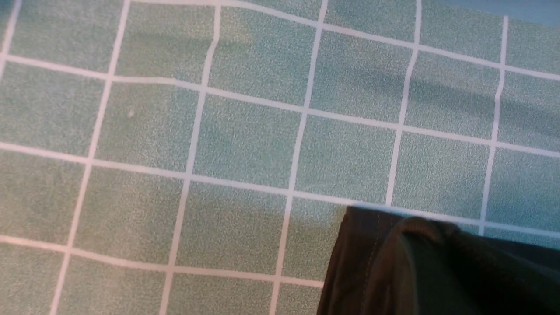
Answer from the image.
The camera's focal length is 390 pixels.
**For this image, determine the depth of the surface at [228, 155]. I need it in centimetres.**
The camera is 16.9 cm from the surface at [228, 155].

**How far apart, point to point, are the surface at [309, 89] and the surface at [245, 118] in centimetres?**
About 3.1 cm apart.

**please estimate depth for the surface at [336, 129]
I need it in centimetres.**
17.3 cm from the camera.

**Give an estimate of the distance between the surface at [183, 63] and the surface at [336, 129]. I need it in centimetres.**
That's roughly 7.2 cm.

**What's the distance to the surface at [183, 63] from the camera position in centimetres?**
Maybe 17.1 cm.

